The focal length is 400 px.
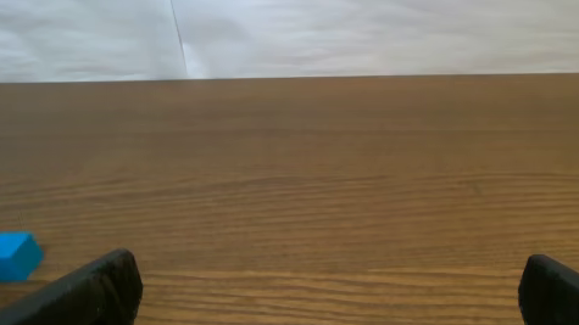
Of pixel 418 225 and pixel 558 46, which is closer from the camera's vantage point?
pixel 418 225

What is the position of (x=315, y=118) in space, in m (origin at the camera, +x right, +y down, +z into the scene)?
(0.034, -0.057, 0.514)

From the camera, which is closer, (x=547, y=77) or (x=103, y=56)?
(x=547, y=77)

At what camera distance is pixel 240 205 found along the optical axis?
38.4cm

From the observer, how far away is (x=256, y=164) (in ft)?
1.438

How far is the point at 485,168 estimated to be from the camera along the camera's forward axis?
1.295ft

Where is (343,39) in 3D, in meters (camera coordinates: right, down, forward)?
(0.081, -0.184, 0.587)

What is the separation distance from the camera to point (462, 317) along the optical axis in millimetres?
263

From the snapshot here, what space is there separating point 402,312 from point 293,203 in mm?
145

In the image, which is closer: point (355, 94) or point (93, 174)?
point (93, 174)

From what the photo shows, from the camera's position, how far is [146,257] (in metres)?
0.341

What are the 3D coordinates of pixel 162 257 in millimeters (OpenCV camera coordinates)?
(-102, 78, 339)

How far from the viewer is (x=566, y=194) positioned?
35.2 centimetres

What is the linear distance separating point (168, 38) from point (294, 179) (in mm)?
347

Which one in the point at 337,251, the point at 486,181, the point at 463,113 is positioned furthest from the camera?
the point at 463,113

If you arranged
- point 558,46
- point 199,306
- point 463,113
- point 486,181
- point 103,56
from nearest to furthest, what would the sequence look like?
point 199,306 → point 486,181 → point 463,113 → point 558,46 → point 103,56

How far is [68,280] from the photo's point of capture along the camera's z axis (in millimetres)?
86

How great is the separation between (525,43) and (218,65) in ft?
1.532

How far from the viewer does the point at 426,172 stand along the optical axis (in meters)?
0.400

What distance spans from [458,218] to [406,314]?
0.372 ft

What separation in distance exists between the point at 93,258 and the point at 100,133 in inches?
8.89

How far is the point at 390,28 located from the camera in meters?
0.569

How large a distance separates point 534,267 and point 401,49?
547mm
